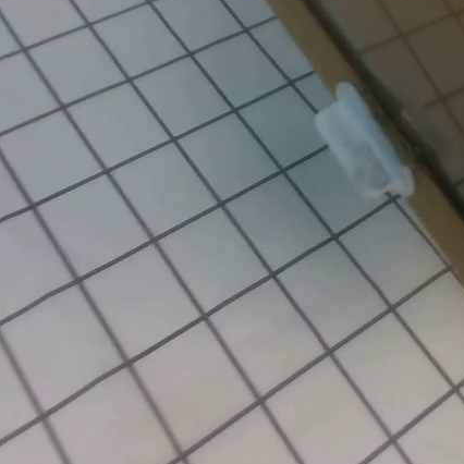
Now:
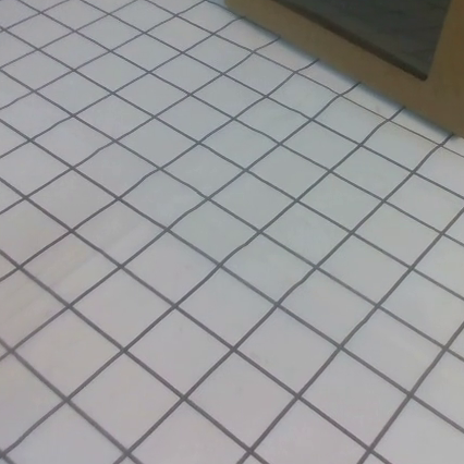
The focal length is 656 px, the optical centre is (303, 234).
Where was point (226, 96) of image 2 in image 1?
[269, 227]
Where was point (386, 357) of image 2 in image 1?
out of view
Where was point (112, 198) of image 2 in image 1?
[42, 409]
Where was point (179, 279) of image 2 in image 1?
out of view
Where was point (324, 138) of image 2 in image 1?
[393, 356]
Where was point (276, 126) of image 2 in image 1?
[327, 311]
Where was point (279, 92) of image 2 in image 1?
[350, 237]
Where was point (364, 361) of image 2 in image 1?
out of view
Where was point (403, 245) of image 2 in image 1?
out of view
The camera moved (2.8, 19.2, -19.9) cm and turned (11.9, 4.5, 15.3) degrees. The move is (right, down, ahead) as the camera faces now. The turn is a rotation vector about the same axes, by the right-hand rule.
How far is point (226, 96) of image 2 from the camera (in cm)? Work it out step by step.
Match in image 1: (269, 227)
Lens distortion: small
Corrected for the turn = (269, 227) rotated by (-11.9, -4.5, -15.3) degrees = (234, 380)
Disparity in y = 380 - 96 = 284 px
Pixels from centre = 380 - 234 = 146 px
Depth = (focal length * move down - pixels from centre * move ahead) / disparity = (656 * 19.2 - 146 * (-19.9)) / 284 = (12595.2 - (-2905.4)) / 284 = 15500.6 / 284 = 54.6 cm
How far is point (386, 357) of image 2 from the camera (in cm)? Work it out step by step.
Match in image 1: out of view, so can't triangulate
Depth by eye ≈ 38.1 cm
